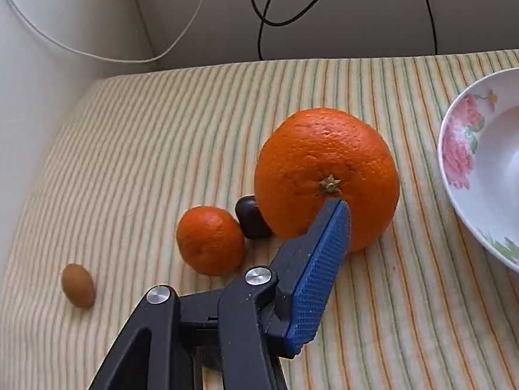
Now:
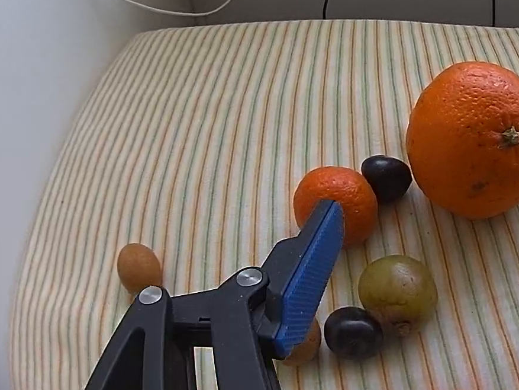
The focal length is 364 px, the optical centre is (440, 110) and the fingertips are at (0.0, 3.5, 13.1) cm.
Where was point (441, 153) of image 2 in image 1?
[270, 200]
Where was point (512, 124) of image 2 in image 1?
[330, 172]
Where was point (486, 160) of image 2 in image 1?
[304, 208]
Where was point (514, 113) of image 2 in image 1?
[332, 162]
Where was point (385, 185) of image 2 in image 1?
[252, 223]
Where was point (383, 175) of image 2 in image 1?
[250, 214]
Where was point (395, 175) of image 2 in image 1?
[259, 215]
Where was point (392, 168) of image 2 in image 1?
[255, 208]
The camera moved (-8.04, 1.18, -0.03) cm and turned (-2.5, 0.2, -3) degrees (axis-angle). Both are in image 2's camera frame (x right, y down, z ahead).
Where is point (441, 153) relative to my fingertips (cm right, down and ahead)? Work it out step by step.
Same point in image 1: (270, 200)
Lens distortion: too large to triangulate
Depth ≈ 15.0 cm
Right of the camera = (x − centre x) × depth ÷ focal length = (441 − 440) × 15.0 ÷ 364 = 0.0 cm
Down from the camera = (y − centre y) × depth ÷ focal length = (153 − 110) × 15.0 ÷ 364 = 1.8 cm
Offset = (right, down, depth) − fingertips = (0.0, 1.8, 15.0) − (0.0, 3.5, 13.1) = (0.0, -1.7, 1.9) cm
Between the fingers? no
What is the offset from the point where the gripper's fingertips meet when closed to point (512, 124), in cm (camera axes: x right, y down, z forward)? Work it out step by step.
Same point in image 1: (330, 172)
Lens distortion: small
Without the rotation = (330, 172) rotated by (2.5, -0.2, 3) degrees = (327, 150)
Parallax in x = 327 − 512 = -185 px
Pixels from centre = 327 − 440 = -113 px
Depth = (focal length × move right − pixels from centre × move ahead) ÷ parallax = (364 × (-8.04) − (-113) × (-0.03)) ÷ (-185) = (-2926.56 − 3.39) ÷ (-185) = -2929.95 ÷ (-185) = 15.8 cm
Right of the camera = (x − centre x) × depth ÷ focal length = (512 − 440) × 15.8 ÷ 364 = 3.1 cm
Down from the camera = (y − centre y) × depth ÷ focal length = (124 − 110) × 15.8 ÷ 364 = 0.6 cm
Offset = (right, down, depth) − fingertips = (3.1, 0.6, 15.8) − (0.0, 3.5, 13.1) = (3.1, -2.9, 2.7) cm
Between the fingers? no
